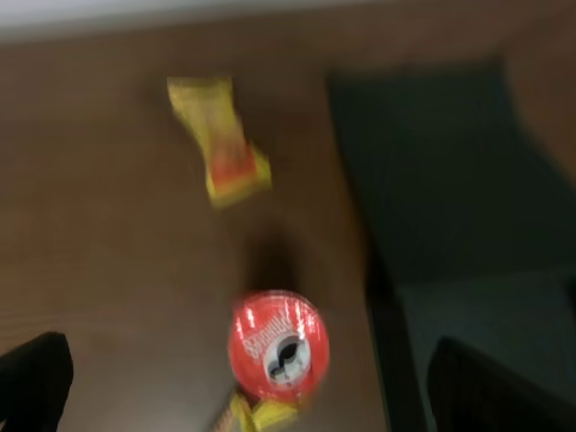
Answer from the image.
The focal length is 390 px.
The red can at 280,337 measures 2.7 inches across.
Seen from the camera, the red can at 280,337 lies at a depth of 10.6 inches.
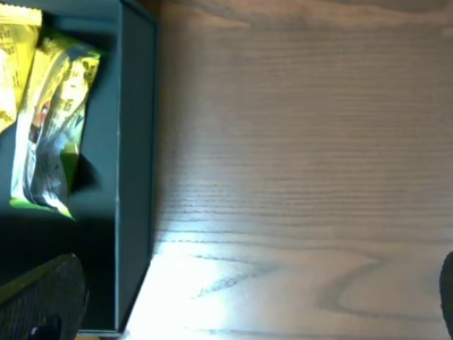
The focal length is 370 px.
Seen from the camera, the yellow-green snack packet at 49,129 lies at a depth of 8.8 inches.
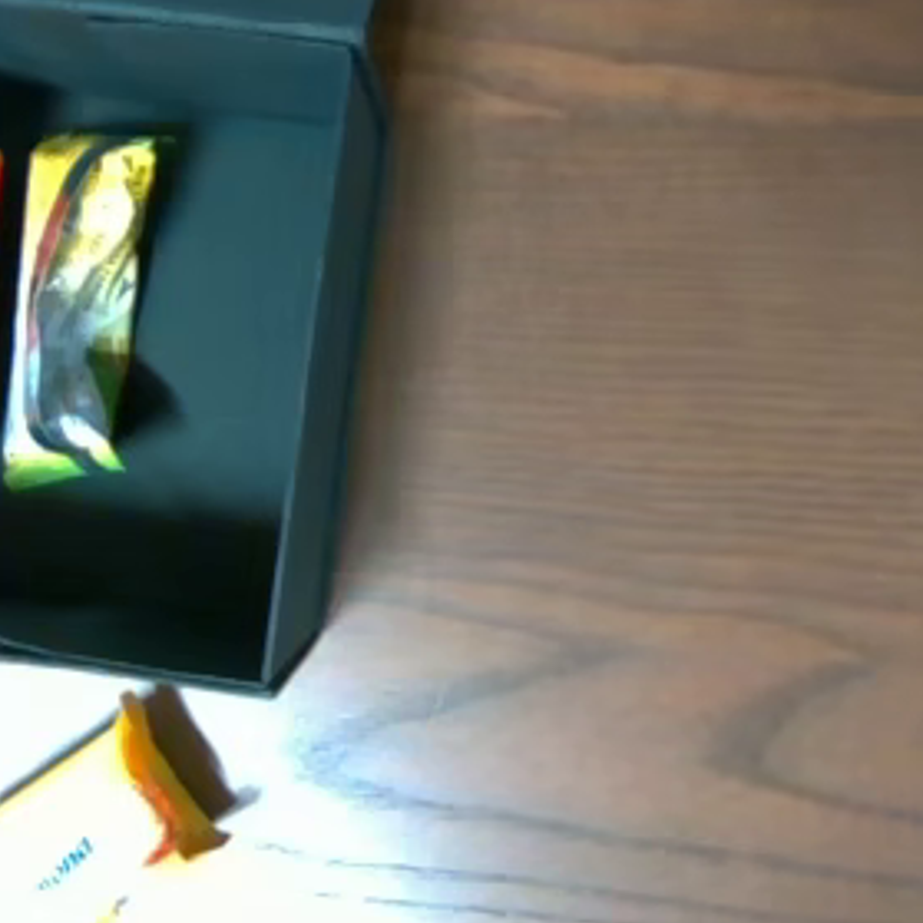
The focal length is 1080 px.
Seen from the camera, the yellow-green snack packet at 90,170 lies at a depth of 13.3 inches.
